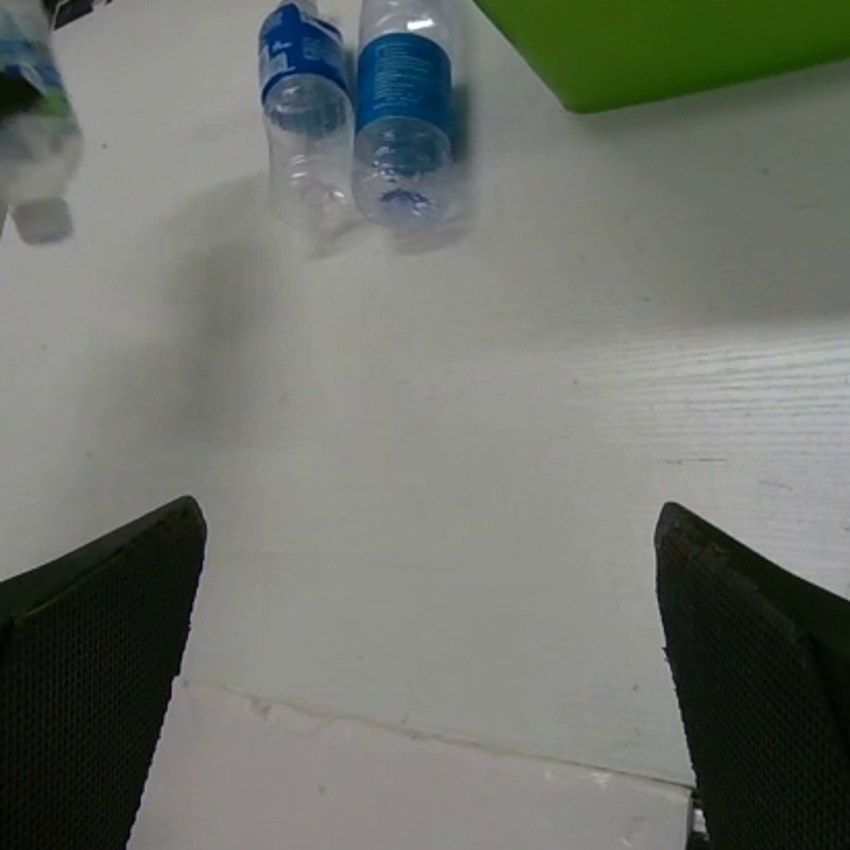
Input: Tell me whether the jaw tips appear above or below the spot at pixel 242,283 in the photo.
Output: Below
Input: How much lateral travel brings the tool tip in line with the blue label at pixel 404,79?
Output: Left: 3.3 cm
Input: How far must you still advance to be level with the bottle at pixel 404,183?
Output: 35.8 cm
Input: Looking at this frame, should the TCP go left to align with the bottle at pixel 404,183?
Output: Yes
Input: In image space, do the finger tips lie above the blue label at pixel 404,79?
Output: No
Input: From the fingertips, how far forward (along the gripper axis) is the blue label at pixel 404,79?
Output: 40.9 cm
